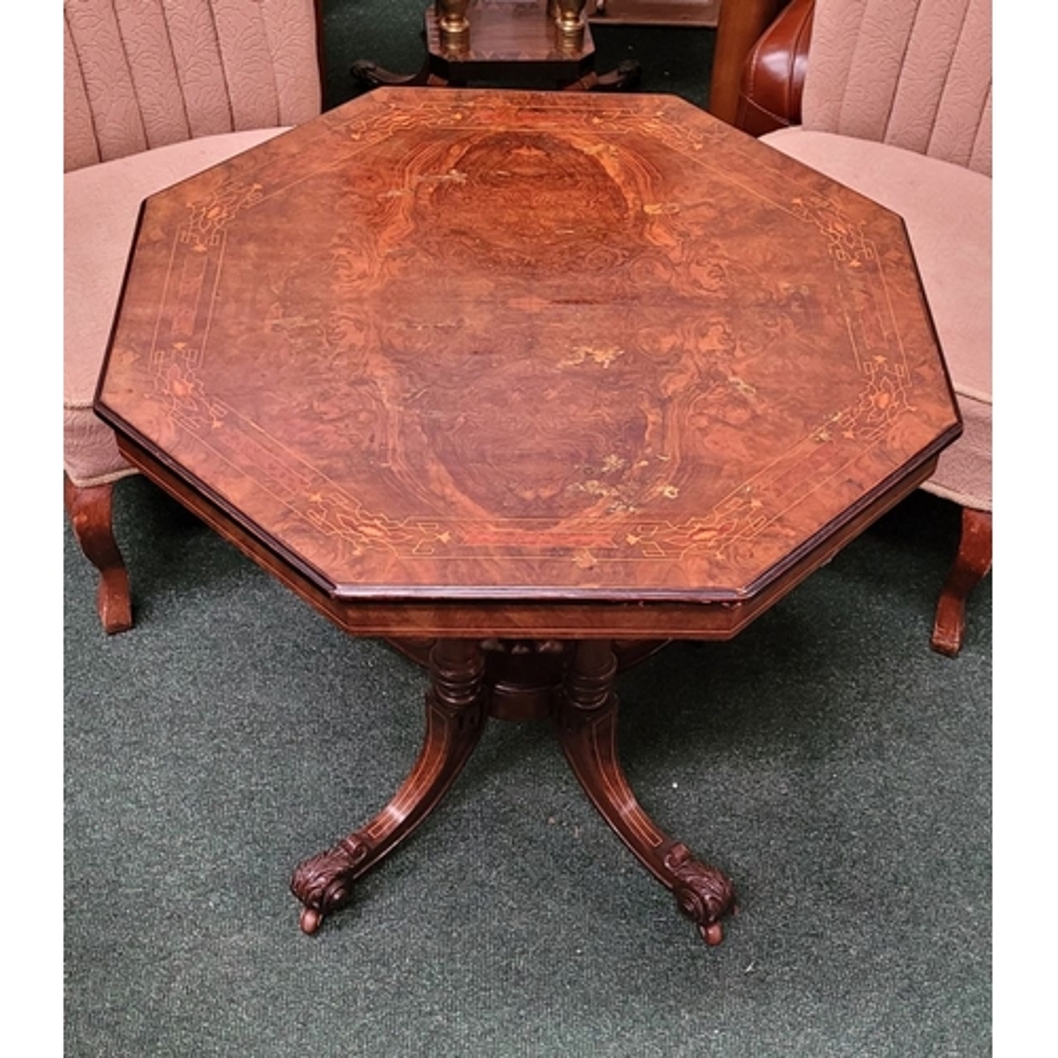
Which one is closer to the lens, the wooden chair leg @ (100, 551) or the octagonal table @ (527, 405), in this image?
The octagonal table.
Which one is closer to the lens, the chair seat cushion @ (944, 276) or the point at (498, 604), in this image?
The point at (498, 604).
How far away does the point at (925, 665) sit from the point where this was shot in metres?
Roughly 2.61 m.
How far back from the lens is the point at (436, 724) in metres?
Roughly 2.32 m.
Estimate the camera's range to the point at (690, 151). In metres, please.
Roughly 2.41 m.
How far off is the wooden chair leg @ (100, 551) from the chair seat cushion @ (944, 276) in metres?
Roughly 1.05 m.
